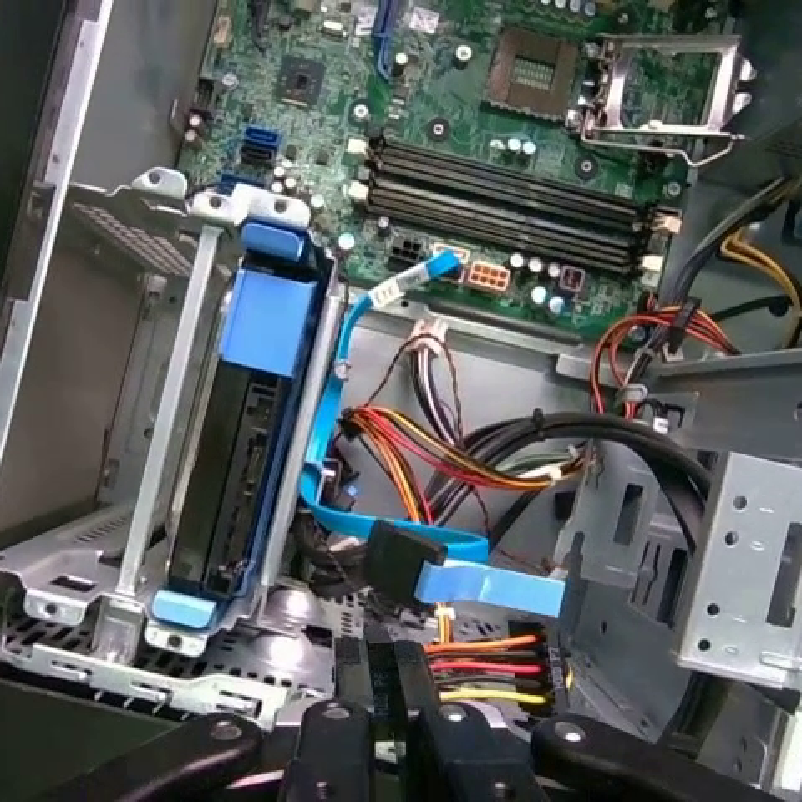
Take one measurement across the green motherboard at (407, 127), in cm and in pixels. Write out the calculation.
Physical size: about 24.2 cm
Edges: (198, 91), (685, 175)
Apparent size = sqrt((685 - 198)^2 + (175 - 91)^2) = 494 px
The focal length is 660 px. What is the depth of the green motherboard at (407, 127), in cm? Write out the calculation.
Distance from the camera = focal length * physical size / apparent size = 660 * 24.2 / 494 = 32.3 cm
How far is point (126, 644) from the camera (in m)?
0.190
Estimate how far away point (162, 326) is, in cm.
34.0
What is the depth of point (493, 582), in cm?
13.9
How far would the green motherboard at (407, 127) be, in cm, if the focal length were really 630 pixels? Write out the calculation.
Distance from the camera = focal length * physical size / apparent size = 630 * 24.2 / 494 = 30.9 cm
